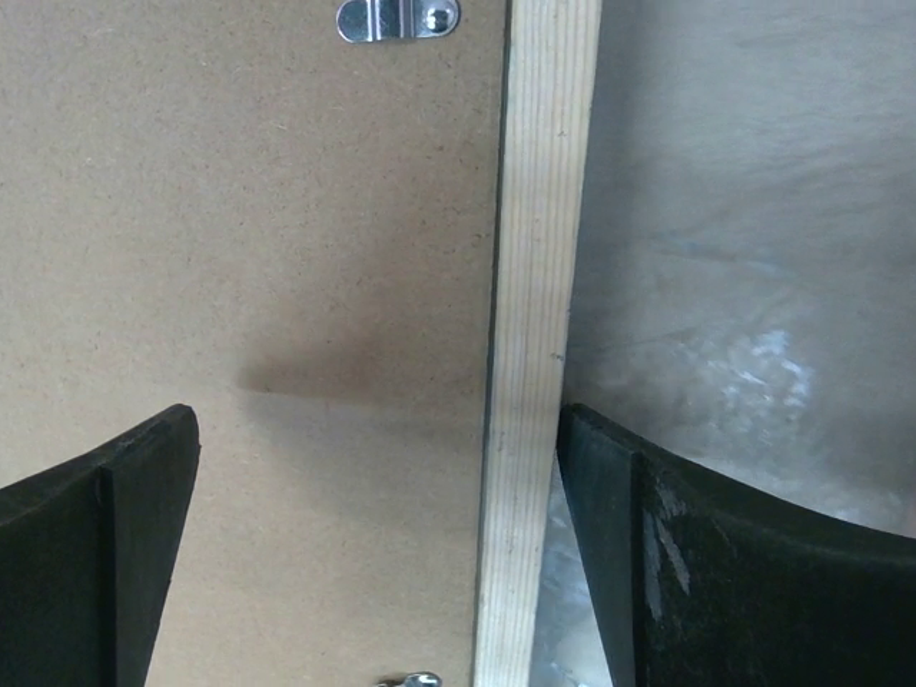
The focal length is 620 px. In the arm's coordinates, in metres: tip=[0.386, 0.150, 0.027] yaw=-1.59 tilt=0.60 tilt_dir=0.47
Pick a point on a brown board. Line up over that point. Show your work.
Brown board: pixel (133, 206)
Going straight down, the gripper lands at: (388, 400)
Offset right in the image ≈ -0.067 m
Offset up in the image ≈ 0.046 m
Image right, in the arm's axes = (cos(yaw), sin(yaw)) = (cos(-1.59), sin(-1.59)) = (-0.019, -1.000)
Image up, in the arm's axes = (-sin(yaw), cos(yaw)) = (1.000, -0.019)
Move = offset right × image right + offset up × image up = -0.067 × (-0.019, -1.000) + 0.046 × (1.000, -0.019) = (0.047, 0.066) m
Goal = tip + move = (0.386, 0.150) + (0.047, 0.066) = (0.433, 0.216) m
Distance to move = √(0.047² + 0.066²) = 0.081 m
Already lined up (within 0.02 m)? 0.081 ≥ 0.02, so no
